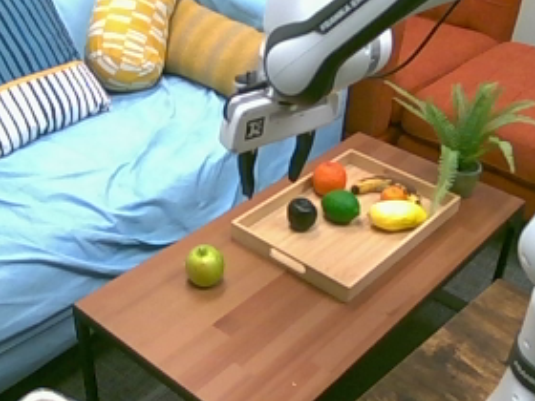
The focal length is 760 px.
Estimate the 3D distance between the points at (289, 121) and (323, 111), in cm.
6.6
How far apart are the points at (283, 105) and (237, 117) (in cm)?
7.4
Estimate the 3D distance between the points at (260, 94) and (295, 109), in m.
0.07
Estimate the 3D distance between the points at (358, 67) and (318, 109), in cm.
19.4
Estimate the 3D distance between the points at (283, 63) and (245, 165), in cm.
25.5
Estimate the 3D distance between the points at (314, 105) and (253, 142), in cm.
11.3
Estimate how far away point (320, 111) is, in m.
1.12
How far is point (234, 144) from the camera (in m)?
1.05
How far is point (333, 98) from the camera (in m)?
1.12
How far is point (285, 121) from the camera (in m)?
1.09
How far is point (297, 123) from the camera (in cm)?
110.3
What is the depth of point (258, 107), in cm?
103.9
